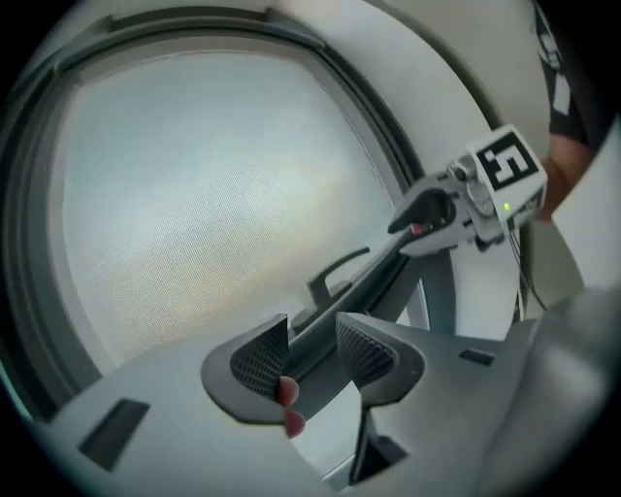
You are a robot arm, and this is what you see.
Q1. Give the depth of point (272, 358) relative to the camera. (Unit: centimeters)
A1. around 8.3 cm

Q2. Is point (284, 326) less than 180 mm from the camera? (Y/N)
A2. Y

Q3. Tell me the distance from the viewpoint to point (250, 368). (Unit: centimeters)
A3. around 6.3 cm

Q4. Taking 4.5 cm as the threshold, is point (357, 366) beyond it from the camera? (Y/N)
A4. Y

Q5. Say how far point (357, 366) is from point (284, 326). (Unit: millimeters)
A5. around 56 mm

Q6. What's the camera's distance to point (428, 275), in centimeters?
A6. around 36.5 cm

